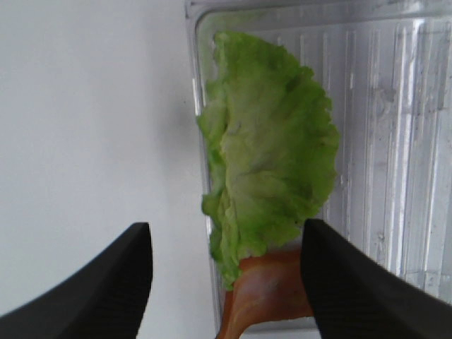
Is the bacon slice near (269, 293) inside 0.2 m of the manipulator's finger tips?
Yes.

